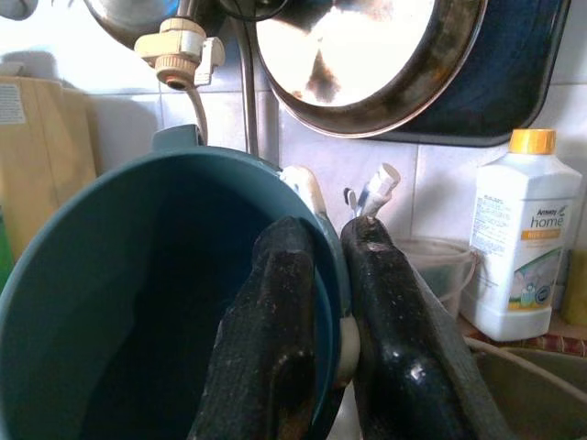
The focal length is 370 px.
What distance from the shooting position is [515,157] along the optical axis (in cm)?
38.2

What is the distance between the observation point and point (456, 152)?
462mm

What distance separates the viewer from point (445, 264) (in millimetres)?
387

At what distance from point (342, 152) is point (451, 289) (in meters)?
0.224

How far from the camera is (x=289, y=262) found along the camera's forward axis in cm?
6.2

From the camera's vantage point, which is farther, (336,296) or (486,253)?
(486,253)

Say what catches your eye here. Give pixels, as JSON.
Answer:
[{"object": "mug", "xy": [138, 303]}]

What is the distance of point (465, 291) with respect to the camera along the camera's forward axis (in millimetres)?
435

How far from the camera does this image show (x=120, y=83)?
58.8cm

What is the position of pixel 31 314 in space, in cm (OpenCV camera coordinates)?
(-5.5, 2.1, 7.7)

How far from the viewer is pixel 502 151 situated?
0.444 m

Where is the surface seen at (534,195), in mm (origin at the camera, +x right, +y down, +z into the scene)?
(234, -19, 360)

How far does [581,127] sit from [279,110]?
1.187ft

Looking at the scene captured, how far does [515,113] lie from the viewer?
395 mm

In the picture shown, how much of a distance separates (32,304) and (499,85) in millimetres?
437

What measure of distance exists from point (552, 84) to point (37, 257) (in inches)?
19.97

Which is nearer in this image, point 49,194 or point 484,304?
point 484,304

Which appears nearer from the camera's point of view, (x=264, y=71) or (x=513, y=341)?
(x=513, y=341)
